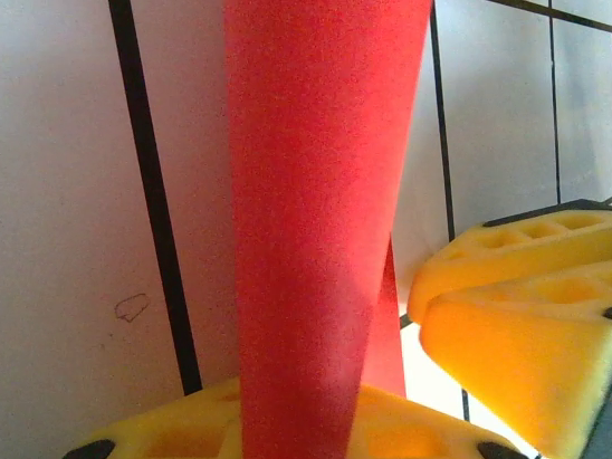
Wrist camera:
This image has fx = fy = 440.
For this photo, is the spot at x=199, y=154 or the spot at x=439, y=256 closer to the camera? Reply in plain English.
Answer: For the spot at x=199, y=154 versus the spot at x=439, y=256, closer to the camera is the spot at x=199, y=154.
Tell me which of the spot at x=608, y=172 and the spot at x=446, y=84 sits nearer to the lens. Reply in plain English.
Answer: Between the spot at x=608, y=172 and the spot at x=446, y=84, the lens is nearest to the spot at x=446, y=84.
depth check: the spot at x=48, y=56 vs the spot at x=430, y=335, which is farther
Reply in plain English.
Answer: Of the spot at x=48, y=56 and the spot at x=430, y=335, the camera is farther from the spot at x=430, y=335.
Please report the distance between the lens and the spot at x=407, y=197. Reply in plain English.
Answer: The distance between the lens and the spot at x=407, y=197 is 13.3 cm.
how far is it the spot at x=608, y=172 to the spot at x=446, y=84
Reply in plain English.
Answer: The straight-line distance between the spot at x=608, y=172 and the spot at x=446, y=84 is 18.4 cm.
